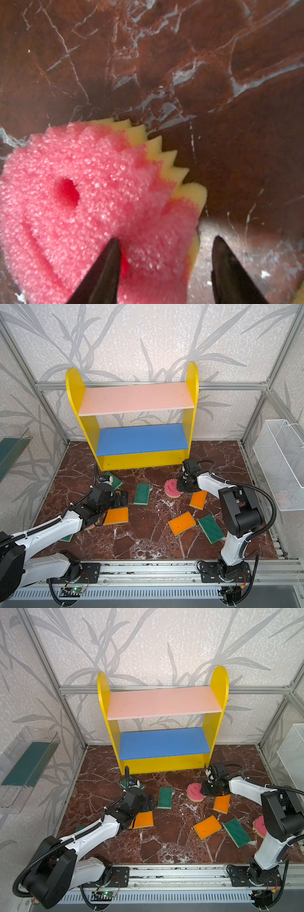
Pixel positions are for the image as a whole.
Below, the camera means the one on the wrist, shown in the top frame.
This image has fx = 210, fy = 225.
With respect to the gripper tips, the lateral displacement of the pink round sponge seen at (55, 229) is 5.2 centimetres left.
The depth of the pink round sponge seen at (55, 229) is 10.2 centimetres.
